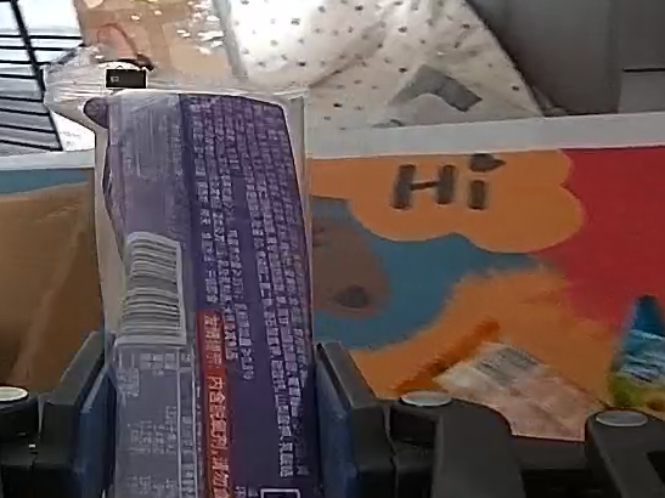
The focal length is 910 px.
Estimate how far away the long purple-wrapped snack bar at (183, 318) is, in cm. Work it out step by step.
Physical size ~ 3.0 cm
Edge pixels: (105, 322), (311, 312)
Size in pixels = sqrt((311 - 105)**2 + (322 - 312)**2) = 206 px
Depth = focal length * physical size / size in pixels = 910 * 3.0 / 206 = 13.3 cm
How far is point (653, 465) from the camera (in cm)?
7.9
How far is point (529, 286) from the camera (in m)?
0.37
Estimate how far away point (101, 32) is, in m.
1.91
